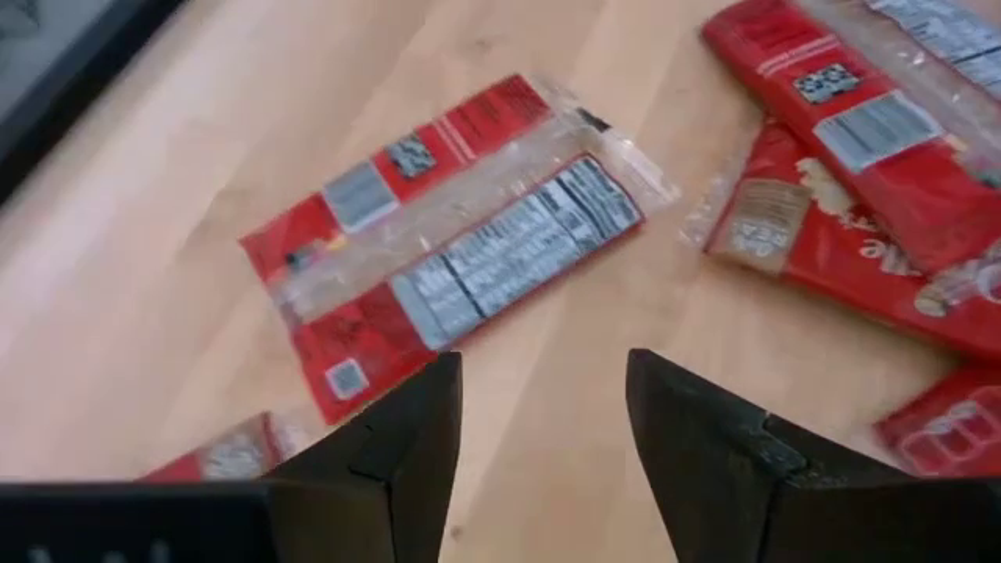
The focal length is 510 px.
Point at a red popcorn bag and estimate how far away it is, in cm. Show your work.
Location: (873, 135)
Edge pixels: (827, 168), (906, 94)
Span in pixels = √((906 − 827)² + (168 − 94)²) = 108 px
Physical span ≈ 4.5 cm
Distance from the camera = focal length × physical span ÷ span in pixels = 510 × 4.5 ÷ 108 = 21.2 cm
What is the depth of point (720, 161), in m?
0.233
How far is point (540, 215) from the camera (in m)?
0.221
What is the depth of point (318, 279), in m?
0.219
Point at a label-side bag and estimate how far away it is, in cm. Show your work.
Location: (509, 190)
Edge pixels: (291, 330), (605, 125)
Span in pixels = √((605 − 291)² + (330 − 125)²) = 375 px
Physical span ≈ 16.8 cm
Distance from the camera = focal length × physical span ÷ span in pixels = 510 × 16.8 ÷ 375 = 22.8 cm
